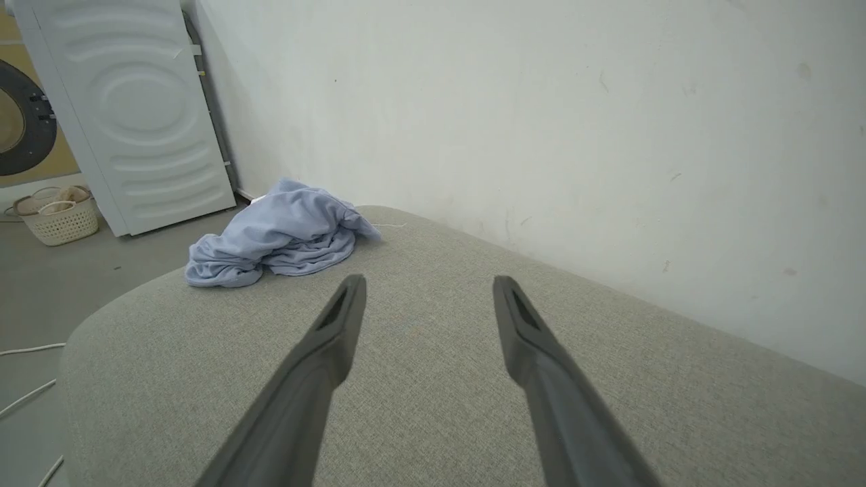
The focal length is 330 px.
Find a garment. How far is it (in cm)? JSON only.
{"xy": [277, 237], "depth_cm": 39.3}
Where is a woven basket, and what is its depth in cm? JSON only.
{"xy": [60, 216], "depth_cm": 123.3}
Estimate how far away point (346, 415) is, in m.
0.246
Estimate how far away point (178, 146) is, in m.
1.334
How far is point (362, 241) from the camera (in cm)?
49.8
